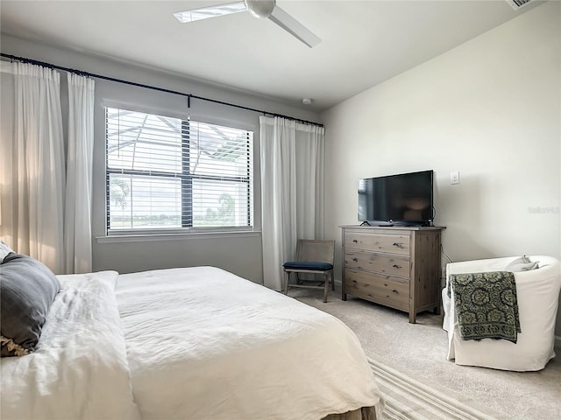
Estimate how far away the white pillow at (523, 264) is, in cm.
213.9
